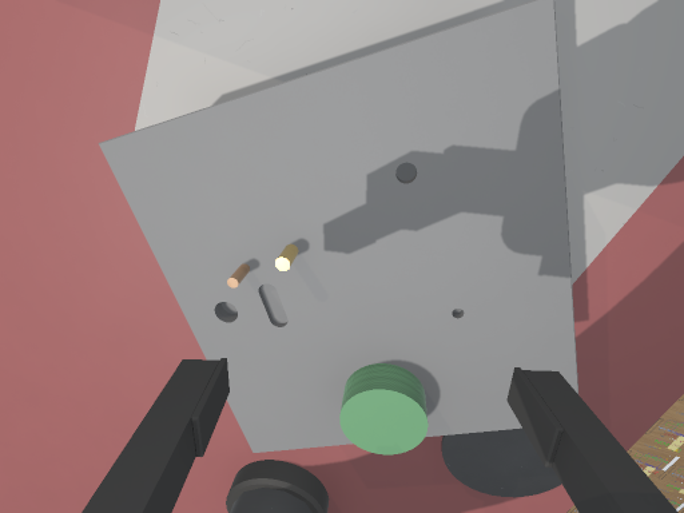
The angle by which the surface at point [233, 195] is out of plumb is 90 degrees.
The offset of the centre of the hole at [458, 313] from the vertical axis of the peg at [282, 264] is 0.08 m.
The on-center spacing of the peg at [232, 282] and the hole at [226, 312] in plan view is 0.03 m.
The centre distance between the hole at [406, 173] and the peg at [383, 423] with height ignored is 0.11 m.
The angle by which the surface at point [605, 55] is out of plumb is 90 degrees.
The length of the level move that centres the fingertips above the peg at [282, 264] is 0.04 m.
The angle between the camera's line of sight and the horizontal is 65 degrees.
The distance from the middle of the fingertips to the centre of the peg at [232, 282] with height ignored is 0.06 m.
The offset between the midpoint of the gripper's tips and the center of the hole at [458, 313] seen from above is 0.04 m.
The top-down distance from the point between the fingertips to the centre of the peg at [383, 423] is 0.07 m.
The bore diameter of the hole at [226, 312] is 0.01 m.
